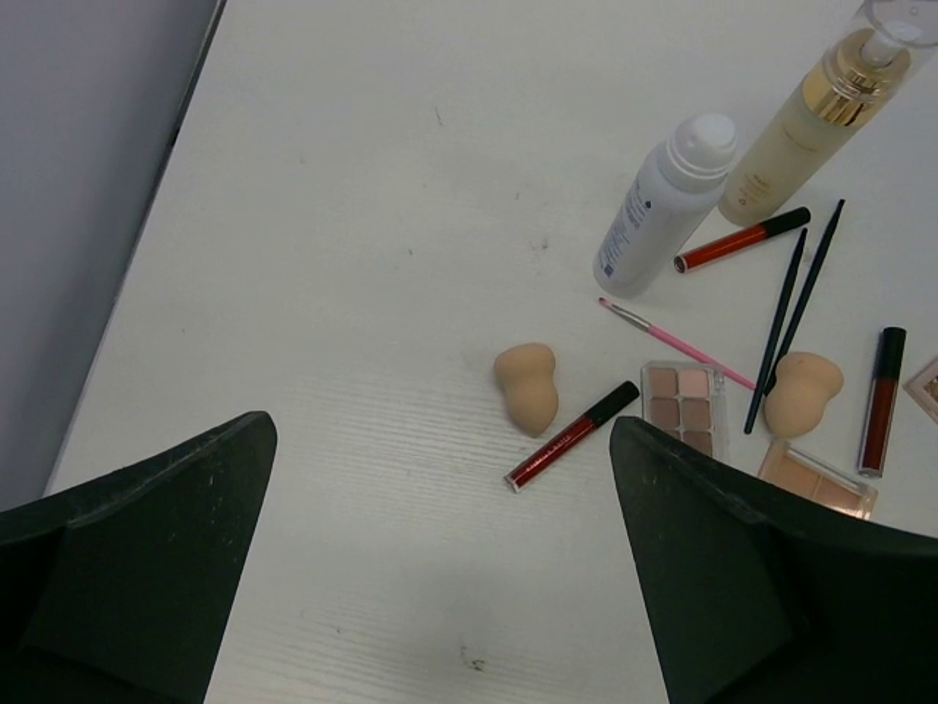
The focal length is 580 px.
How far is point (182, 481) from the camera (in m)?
0.103
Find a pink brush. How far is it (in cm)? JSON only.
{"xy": [674, 342], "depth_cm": 38.6}
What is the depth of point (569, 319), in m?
0.394
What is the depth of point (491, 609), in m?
0.343
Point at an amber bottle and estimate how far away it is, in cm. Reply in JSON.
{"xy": [806, 125], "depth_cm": 31.8}
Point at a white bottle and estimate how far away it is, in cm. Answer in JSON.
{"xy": [664, 214], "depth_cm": 29.4}
